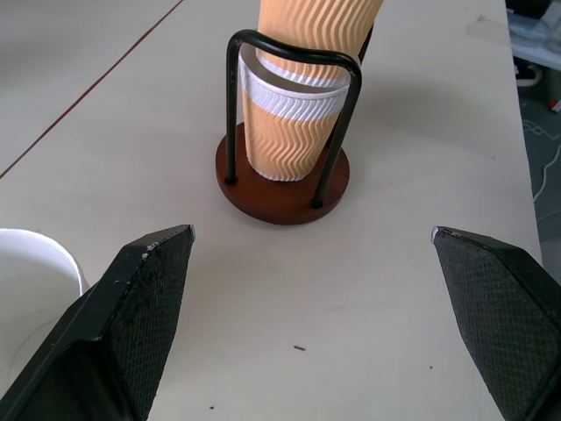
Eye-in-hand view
Is the holder seen at column 275, row 202 more than 120 mm wide, edge to edge?
Nope

Give me the depth of the holder seen at column 275, row 202.
238 mm

